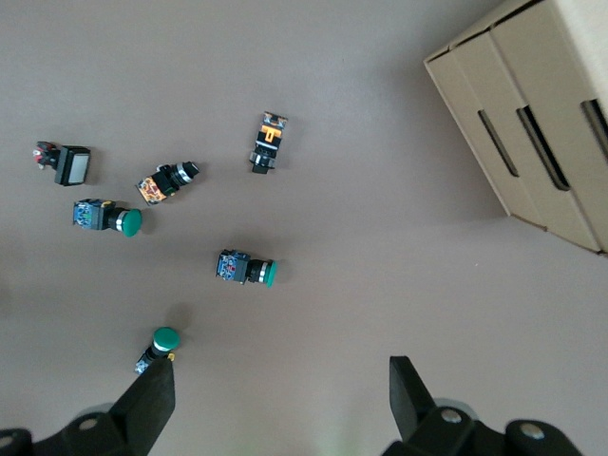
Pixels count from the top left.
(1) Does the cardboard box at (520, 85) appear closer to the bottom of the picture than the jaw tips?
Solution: No.
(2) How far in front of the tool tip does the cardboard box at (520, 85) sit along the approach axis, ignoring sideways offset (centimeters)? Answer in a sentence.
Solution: Only counting the approach direction, the cardboard box is forward of the fingertip plane by 15.3 cm.
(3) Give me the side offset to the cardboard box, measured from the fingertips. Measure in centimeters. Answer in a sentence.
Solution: To be in line with the cardboard box, the fingertips should slide 18.8 cm right.
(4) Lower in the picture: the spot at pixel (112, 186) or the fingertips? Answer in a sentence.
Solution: In the picture, the fingertips appear lower than the spot at pixel (112, 186).
